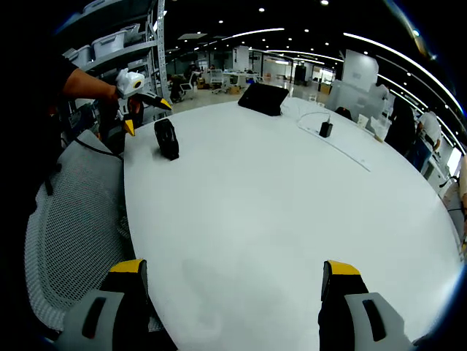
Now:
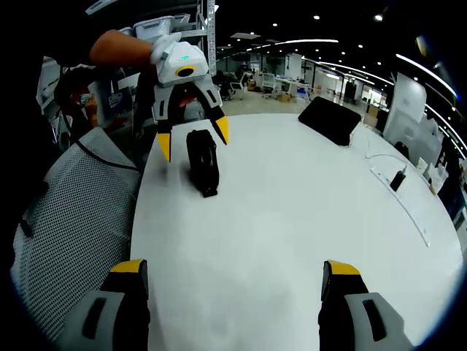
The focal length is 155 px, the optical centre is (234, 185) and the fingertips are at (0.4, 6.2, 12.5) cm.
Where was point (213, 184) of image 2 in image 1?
[175, 152]
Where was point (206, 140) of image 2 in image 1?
[168, 124]
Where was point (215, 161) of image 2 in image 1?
[175, 138]
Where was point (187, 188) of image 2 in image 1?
[158, 159]
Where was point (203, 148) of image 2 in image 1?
[167, 129]
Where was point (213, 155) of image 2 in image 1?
[173, 133]
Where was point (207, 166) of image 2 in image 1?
[170, 141]
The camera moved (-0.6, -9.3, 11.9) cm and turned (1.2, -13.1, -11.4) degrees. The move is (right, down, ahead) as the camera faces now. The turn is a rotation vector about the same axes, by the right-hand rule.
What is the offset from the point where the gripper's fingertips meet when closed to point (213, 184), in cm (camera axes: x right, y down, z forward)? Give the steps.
In image 1: (175, 152)
Lens distortion: too large to triangulate
Estimated depth ≈ 25.7 cm
Right of the camera = (x − centre x) × depth ÷ focal length = (213 − 234) × 25.7 ÷ 155 = -3.5 cm
Down from the camera = (y − centre y) × depth ÷ focal length = (184 − 185) × 25.7 ÷ 155 = -0.2 cm
Offset = (right, down, depth) − fingertips = (-3.5, -0.2, 25.7) − (0.4, 6.2, 12.5) = (-3.9, -6.4, 13.2) cm
Would the fingertips close on that exact spot? no
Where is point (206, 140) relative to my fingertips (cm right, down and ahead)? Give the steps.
In image 1: (168, 124)
Lens distortion: too large to triangulate
Estimated depth ≈ 25.5 cm
Right of the camera ≈ -4.8 cm
Down from the camera ≈ -7.6 cm
Offset = (right, down, depth) − fingertips = (-4.8, -7.6, 25.5) − (0.4, 6.2, 12.5) = (-5.2, -13.8, 13.0) cm
Would the fingertips close on that exact spot? no
